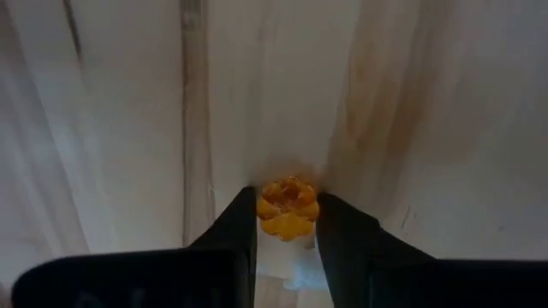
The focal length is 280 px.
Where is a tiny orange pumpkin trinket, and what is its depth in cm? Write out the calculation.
Pixel: (288, 208)
Edges: (279, 180), (297, 236)
Size in pixels = √((297 − 279)² + (236 − 180)²) = 59 px
Physical size ≈ 2.1 cm
Depth = focal length × physical size / size in pixels = 280 × 2.1 / 59 = 10.0 cm
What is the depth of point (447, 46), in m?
0.075
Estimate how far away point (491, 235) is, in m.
0.100
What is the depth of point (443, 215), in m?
0.099
